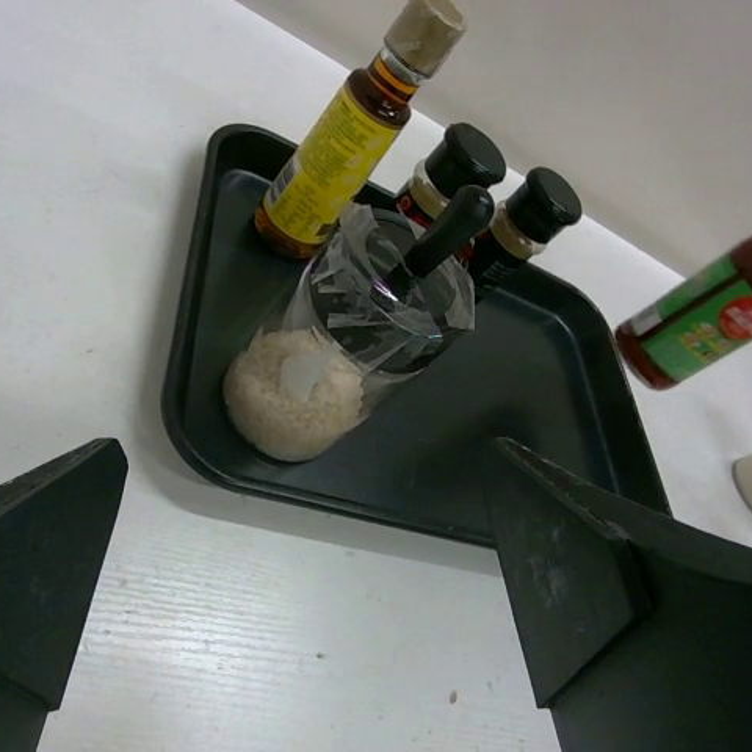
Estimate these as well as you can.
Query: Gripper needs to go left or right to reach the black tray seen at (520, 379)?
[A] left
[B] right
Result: B
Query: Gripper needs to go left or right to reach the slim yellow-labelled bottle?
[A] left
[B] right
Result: B
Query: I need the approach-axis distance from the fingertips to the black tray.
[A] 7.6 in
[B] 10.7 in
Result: A
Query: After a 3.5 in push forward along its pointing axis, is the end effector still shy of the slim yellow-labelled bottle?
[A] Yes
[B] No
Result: A
